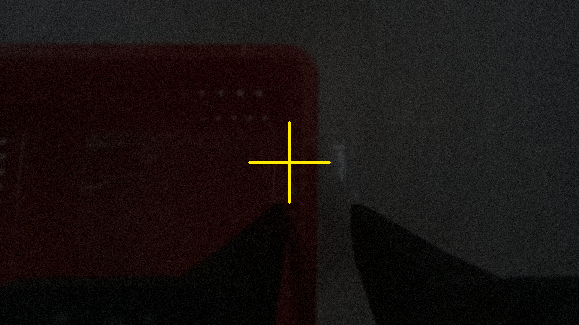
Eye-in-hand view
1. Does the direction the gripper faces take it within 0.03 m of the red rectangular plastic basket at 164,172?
nope
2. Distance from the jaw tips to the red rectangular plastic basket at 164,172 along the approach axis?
0.036 m
